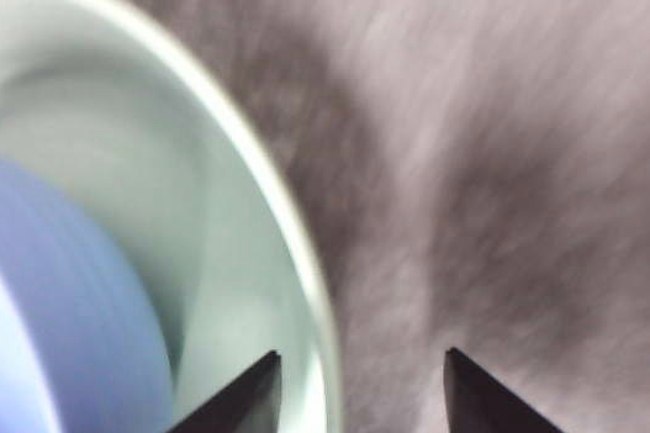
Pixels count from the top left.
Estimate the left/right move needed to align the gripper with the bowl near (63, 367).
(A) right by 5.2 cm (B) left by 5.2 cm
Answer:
(B)
